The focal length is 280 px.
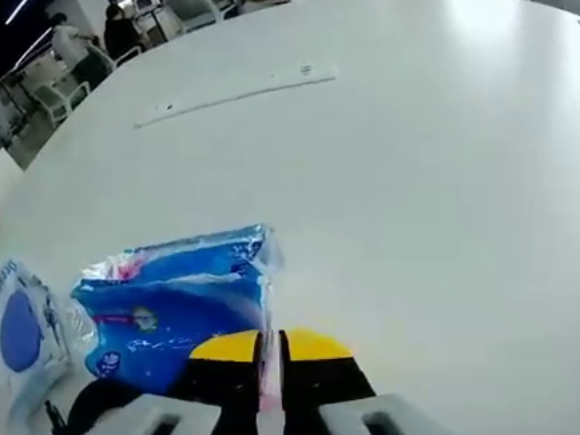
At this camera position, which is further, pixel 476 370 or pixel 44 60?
pixel 44 60

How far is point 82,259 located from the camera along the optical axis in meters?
0.21

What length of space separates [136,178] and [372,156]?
0.23 m

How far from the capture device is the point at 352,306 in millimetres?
142

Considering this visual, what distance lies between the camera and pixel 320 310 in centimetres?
14.5

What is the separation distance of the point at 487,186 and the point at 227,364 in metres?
0.19

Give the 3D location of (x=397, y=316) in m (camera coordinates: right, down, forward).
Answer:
(0.056, 0.051, 0.131)

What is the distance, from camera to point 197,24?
1960mm

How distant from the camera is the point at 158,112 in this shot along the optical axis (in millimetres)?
358

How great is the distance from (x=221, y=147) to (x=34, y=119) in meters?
5.37

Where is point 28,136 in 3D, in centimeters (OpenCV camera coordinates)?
(-437.6, -132.6, 306.9)

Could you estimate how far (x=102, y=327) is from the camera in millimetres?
146

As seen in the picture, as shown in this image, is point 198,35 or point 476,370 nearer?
point 476,370

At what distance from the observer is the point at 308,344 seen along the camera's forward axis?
9.2 centimetres

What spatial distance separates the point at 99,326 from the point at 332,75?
329mm

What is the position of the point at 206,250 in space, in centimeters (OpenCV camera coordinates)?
(-4.9, 2.0, 16.1)

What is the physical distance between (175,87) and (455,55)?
0.43 metres

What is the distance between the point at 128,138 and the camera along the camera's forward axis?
33.9 centimetres

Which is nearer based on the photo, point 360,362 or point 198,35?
point 360,362

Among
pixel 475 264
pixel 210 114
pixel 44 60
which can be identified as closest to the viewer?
pixel 475 264

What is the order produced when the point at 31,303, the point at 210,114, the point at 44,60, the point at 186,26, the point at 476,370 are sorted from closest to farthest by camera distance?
the point at 476,370, the point at 31,303, the point at 210,114, the point at 186,26, the point at 44,60

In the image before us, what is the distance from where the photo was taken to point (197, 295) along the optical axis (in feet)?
0.45

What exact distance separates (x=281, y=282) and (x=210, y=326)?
0.05 m
